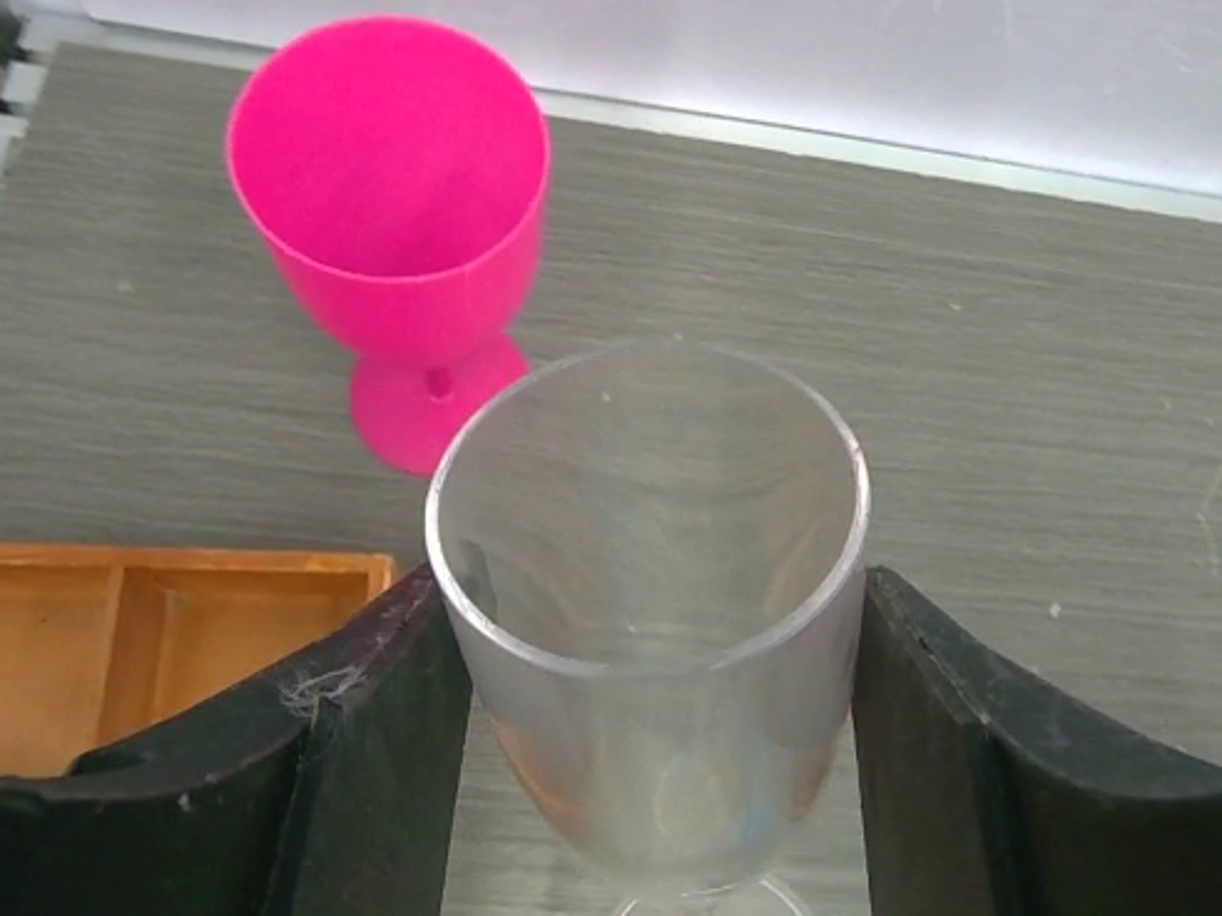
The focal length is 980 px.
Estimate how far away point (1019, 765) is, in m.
0.076
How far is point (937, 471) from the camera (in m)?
0.428
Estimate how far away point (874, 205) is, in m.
0.468
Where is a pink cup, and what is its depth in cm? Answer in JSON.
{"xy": [384, 140], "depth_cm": 29.8}
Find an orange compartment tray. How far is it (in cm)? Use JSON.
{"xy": [18, 655], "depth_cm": 35.1}
